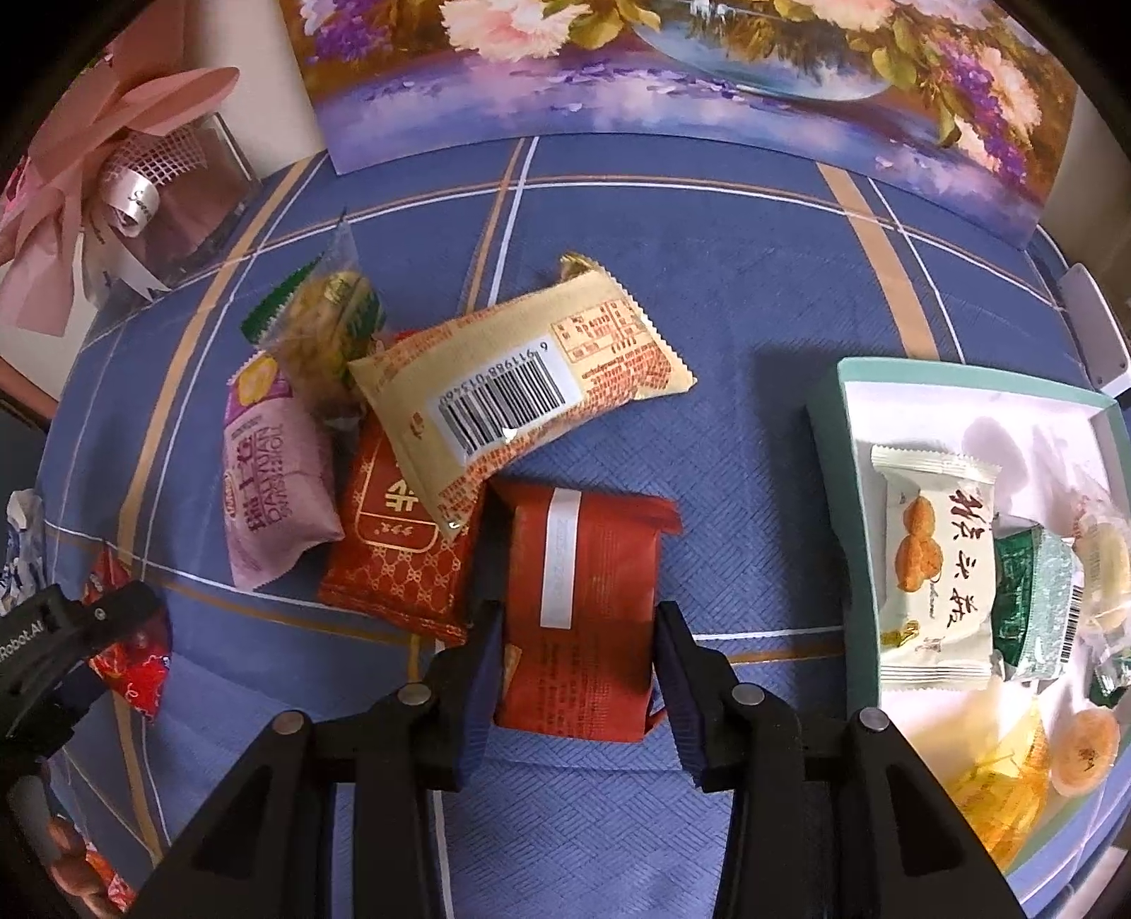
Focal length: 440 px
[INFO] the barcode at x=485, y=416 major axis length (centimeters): 3.2
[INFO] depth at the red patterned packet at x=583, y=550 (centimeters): 11.4
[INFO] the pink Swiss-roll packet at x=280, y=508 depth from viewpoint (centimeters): 12.1
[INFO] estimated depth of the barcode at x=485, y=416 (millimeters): 111
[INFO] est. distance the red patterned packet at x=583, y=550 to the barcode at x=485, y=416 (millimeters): 44
